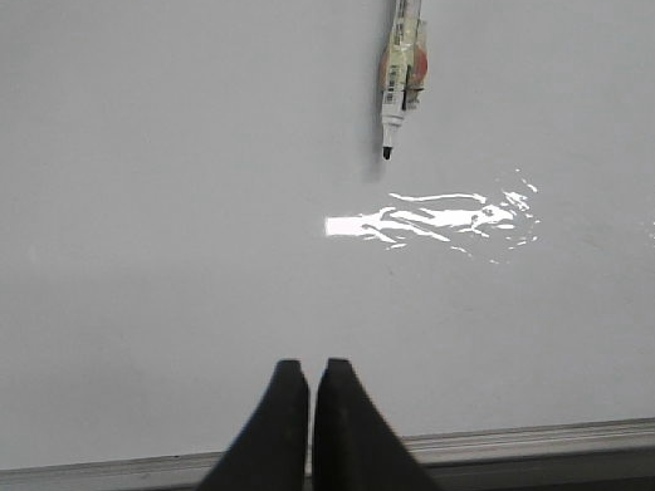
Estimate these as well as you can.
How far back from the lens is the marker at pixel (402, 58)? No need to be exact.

374 millimetres

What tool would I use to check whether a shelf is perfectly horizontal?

A spirit level

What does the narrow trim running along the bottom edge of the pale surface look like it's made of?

Metal, probably aluminum

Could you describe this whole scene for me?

A smooth, pale grey surface fills most of the view, with a bright, streaky reflection near the middle. A marker-like object with a dark tip lies near the top, with something yellowish and reddish beside it. Dark gripper fingers poke in from the bottom, over a narrow trim along the surface's edge.

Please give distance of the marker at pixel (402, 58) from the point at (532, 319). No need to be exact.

184 millimetres

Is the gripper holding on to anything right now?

No, it looks empty

